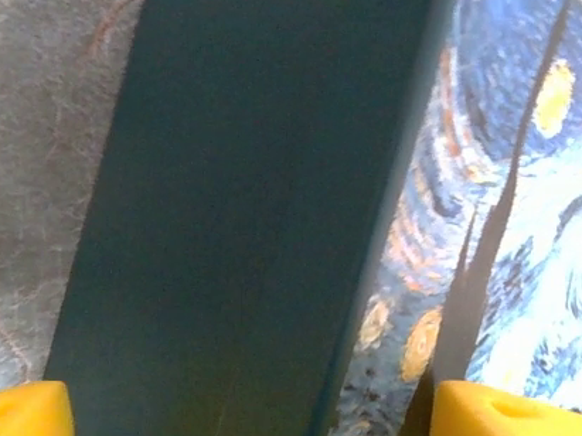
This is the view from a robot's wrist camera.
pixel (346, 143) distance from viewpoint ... 7.3 cm
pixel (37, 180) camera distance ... 11.1 cm
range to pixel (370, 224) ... 6.9 cm
